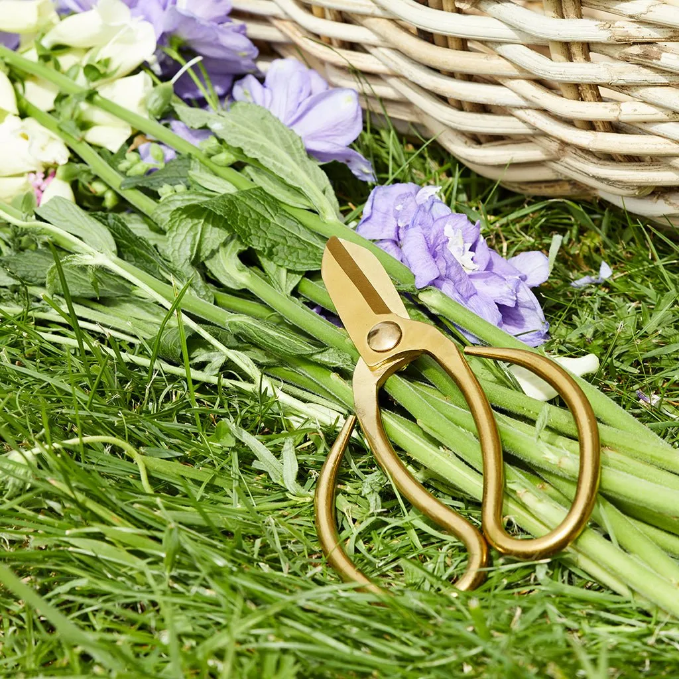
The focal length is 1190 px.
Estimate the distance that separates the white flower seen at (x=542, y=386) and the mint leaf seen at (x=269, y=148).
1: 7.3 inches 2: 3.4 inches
1: 7.3 inches
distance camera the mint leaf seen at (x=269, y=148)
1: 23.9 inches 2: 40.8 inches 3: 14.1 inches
1: 23.9 inches
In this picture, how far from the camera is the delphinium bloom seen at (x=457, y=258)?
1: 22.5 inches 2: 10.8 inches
1: 22.5 inches
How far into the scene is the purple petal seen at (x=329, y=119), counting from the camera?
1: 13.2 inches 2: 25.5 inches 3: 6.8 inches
2: 25.5 inches
